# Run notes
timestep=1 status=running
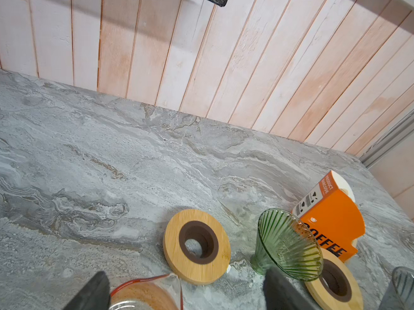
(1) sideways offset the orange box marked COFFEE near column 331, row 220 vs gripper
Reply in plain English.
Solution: Maybe 25.8cm to the right.
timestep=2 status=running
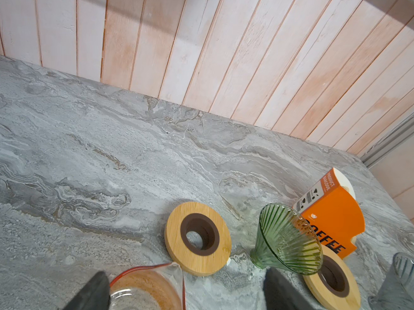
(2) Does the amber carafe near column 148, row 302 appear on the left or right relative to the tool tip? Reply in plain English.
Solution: Left, that's it.
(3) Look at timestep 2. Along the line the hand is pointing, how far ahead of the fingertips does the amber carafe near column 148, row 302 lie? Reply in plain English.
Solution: I'd say 9.3cm.
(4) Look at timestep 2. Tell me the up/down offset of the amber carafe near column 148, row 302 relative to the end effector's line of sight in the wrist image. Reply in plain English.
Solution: A correction of 16.7cm down.
